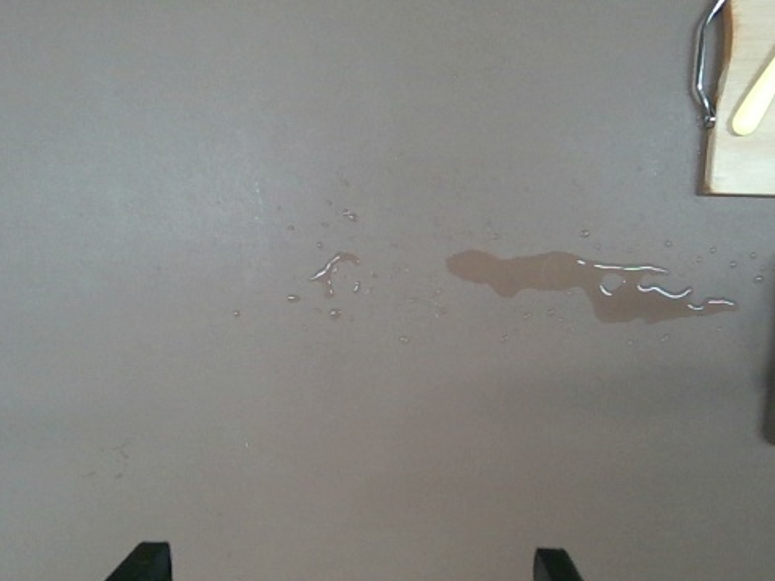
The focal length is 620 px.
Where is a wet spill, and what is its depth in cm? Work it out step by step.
Location: (618, 291)
Endpoints: (446, 265), (733, 310)
Size in the image = sqrt((733 - 446)**2 + (310 - 265)**2) = 291 px
True size ~ 27.9 cm
Distance = focal length * true size / size in the image = 620 * 27.9 / 291 = 59.4 cm
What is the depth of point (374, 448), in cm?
62.3
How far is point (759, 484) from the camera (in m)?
0.62
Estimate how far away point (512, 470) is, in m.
0.62
